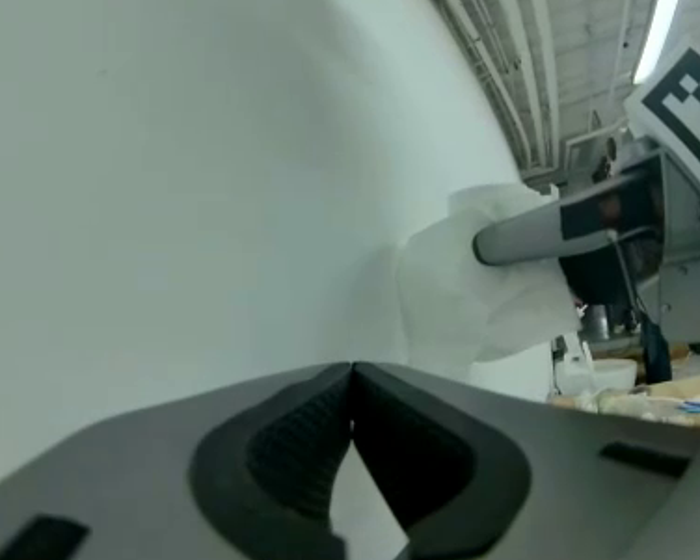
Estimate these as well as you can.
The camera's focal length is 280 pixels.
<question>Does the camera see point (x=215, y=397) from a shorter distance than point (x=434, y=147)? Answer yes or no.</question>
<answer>yes</answer>
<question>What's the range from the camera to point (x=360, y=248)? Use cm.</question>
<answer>16.7 centimeters</answer>
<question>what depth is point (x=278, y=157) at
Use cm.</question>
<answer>12.5 centimeters</answer>
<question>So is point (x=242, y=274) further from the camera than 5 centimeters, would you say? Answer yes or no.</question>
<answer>yes</answer>
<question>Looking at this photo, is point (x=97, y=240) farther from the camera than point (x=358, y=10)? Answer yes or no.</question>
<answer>no</answer>
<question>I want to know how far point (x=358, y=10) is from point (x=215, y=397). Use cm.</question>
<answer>36.0 centimeters</answer>
